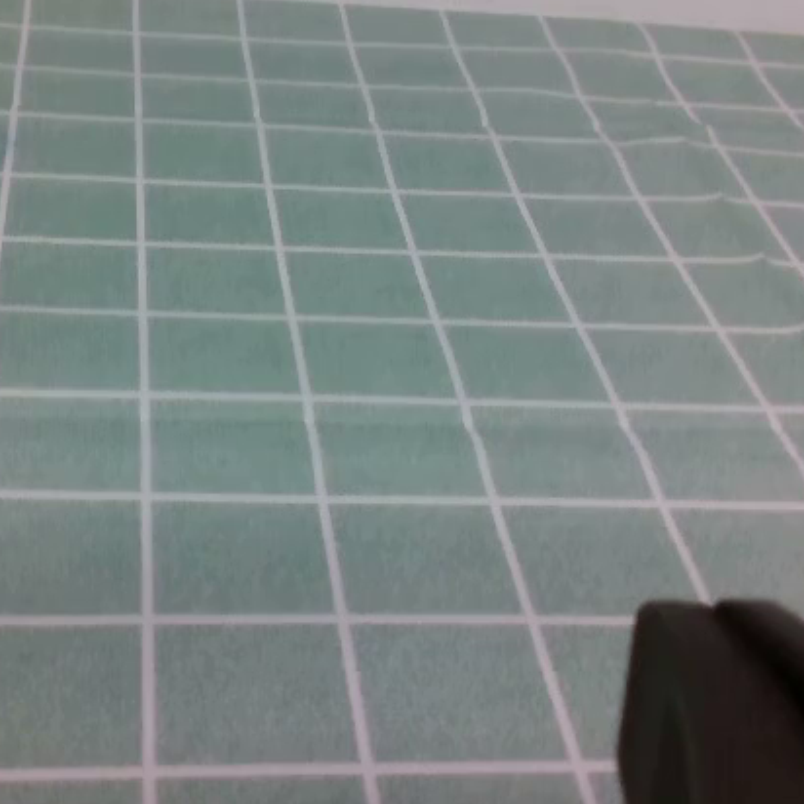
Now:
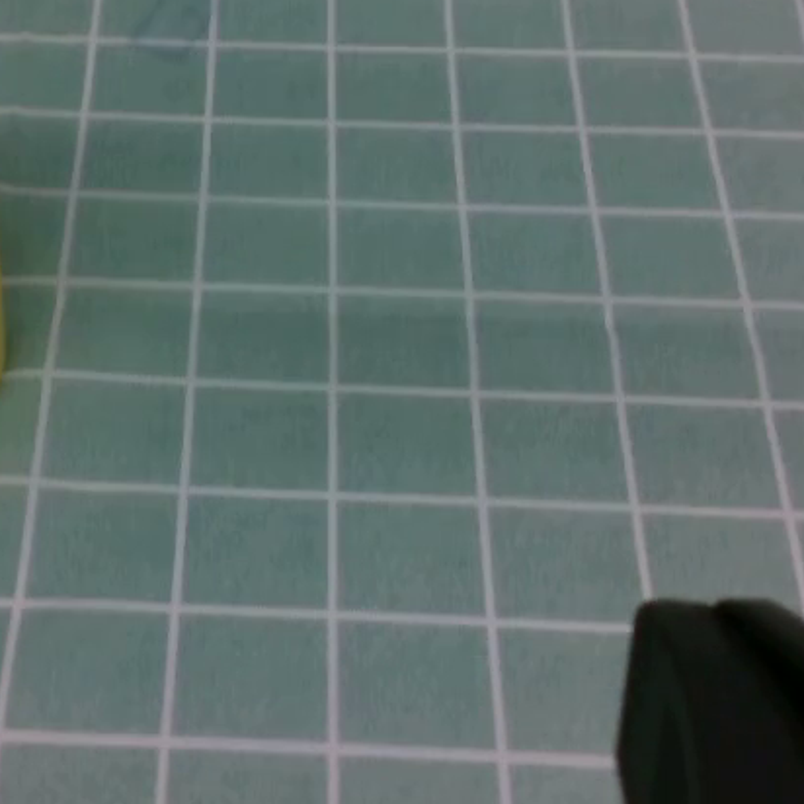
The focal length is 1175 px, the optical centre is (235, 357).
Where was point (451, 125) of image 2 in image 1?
[274, 247]
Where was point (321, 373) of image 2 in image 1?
[130, 482]
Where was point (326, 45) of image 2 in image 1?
[135, 179]
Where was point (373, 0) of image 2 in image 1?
[184, 144]
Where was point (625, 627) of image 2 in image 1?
[541, 764]
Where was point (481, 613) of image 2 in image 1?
[353, 759]
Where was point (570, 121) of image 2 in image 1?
[400, 246]
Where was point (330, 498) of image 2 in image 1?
[145, 623]
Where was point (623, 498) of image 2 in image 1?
[515, 609]
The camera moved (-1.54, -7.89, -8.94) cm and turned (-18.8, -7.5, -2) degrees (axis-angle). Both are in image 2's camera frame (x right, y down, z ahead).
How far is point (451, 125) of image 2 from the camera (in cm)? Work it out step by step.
Same point in image 1: (274, 247)
Lens distortion: small
Without the rotation = (274, 247) rotated by (18.8, 7.5, 2) degrees = (453, -170)
Shift in y = -170 - 125 = -295 px
Pixels from centre = -170 - 357 = -527 px
Depth = (focal length · move down - pixels from centre · move ahead) / shift = (1175 · (-7.89) - (-527) · (-8.94)) / (-295) = (-9270.75 - 4711.38) / (-295) = -13982.13 / (-295) = 47.4 cm
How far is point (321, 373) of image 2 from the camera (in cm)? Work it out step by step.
Same point in image 1: (130, 482)
Lens distortion: small
Without the rotation = (130, 482) rotated by (18.8, 7.5, 2) degrees = (287, 90)
Shift in y = 90 - 373 = -283 px
Pixels from centre = 90 - 357 = -267 px
Depth = (focal length · move down - pixels from centre · move ahead) / shift = (1175 · (-7.89) - (-267) · (-8.94)) / (-283) = (-9270.75 - 2386.98) / (-283) = -11657.73 / (-283) = 41.2 cm
